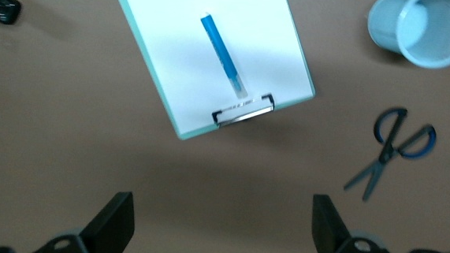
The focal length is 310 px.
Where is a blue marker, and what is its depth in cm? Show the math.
Location: (208, 23)
Endpoints: (204, 14), (242, 97)
Size in pixels = sqrt((242 - 204)**2 + (97 - 14)**2) = 91 px
Physical size ~ 13.1 cm
Depth = focal length * physical size / size in pixels = 310 * 13.1 / 91 = 44.6 cm
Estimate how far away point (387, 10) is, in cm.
37.1
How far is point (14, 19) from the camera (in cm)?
43.5
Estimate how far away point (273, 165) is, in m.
0.487
